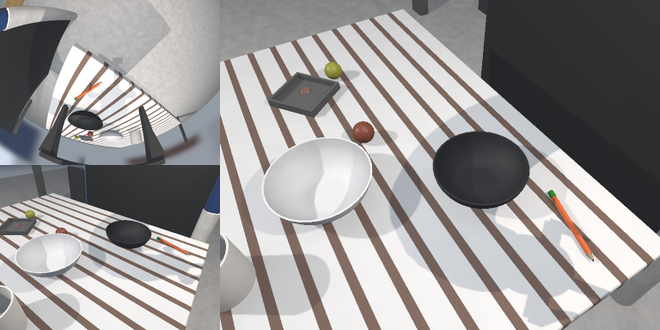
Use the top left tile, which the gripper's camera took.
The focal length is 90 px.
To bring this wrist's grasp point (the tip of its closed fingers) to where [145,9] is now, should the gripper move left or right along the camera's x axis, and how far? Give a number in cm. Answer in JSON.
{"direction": "right", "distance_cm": 37.8}

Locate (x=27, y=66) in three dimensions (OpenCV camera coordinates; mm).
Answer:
(-612, -118, 423)

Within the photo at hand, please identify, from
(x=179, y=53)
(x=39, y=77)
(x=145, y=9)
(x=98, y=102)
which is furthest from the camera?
(x=179, y=53)

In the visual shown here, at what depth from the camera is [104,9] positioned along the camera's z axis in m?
0.626

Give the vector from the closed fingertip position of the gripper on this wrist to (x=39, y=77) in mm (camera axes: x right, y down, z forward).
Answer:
(-814, -97, 668)

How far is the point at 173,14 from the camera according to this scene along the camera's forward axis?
58.3cm

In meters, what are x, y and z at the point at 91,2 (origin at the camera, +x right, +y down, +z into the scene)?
(-0.180, -0.777, 0.576)

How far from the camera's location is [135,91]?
0.950 feet

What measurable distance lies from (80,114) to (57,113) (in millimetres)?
213

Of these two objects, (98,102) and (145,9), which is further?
(145,9)

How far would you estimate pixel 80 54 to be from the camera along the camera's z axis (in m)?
0.207

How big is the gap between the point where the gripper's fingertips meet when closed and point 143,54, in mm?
989

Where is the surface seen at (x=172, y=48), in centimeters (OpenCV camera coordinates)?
(80.5, -44.6, 84.9)

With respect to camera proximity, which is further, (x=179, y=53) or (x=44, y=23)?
(x=179, y=53)

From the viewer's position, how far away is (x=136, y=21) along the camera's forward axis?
0.703 meters

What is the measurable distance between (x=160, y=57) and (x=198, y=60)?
88.5 centimetres

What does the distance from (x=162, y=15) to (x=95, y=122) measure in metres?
1.162

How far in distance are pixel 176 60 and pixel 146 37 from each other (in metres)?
0.600

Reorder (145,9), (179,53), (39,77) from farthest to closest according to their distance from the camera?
(179,53) → (39,77) → (145,9)

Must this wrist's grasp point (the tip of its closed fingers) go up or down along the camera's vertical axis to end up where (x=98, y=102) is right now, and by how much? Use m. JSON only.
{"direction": "down", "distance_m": 0.043}

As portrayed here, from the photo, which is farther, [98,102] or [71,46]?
[71,46]

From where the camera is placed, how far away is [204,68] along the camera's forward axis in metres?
0.987

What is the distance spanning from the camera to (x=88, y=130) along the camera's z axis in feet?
1.755

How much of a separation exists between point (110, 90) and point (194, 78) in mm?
1893

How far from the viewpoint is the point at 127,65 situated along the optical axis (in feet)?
3.373

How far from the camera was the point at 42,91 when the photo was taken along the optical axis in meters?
1.305

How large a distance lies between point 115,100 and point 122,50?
0.738m
